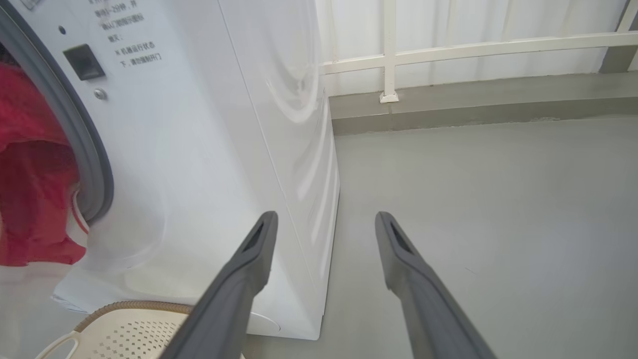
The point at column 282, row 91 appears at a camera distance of 0.276 metres.
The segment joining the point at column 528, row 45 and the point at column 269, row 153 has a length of 1.060 metres.
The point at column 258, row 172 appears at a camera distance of 0.215 metres.
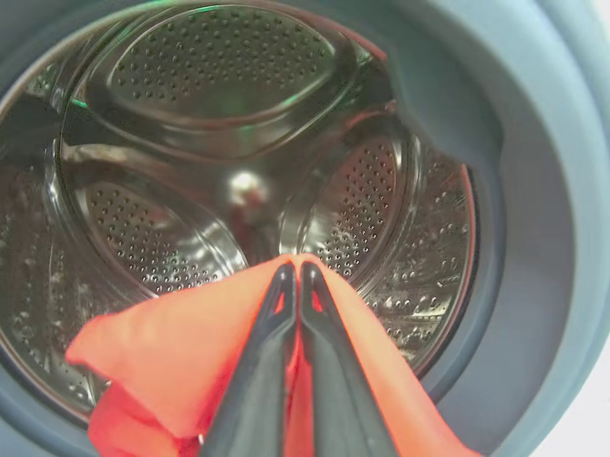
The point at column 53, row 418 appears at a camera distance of 0.204 metres.
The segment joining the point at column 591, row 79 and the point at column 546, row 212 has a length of 0.047 metres.
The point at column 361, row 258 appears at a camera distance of 0.497 metres.
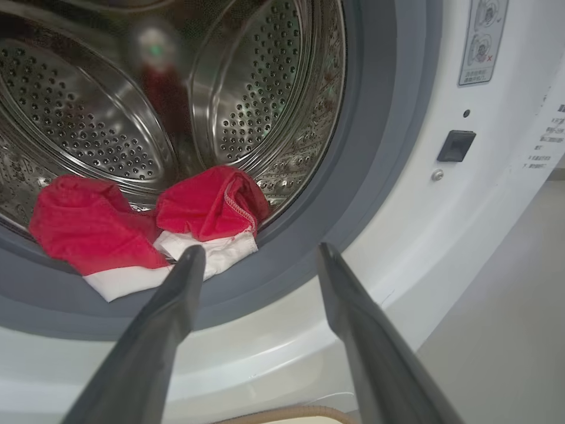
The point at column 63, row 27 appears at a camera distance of 0.340 metres.
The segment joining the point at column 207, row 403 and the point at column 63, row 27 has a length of 0.498 metres.
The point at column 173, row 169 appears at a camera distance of 0.521 metres.
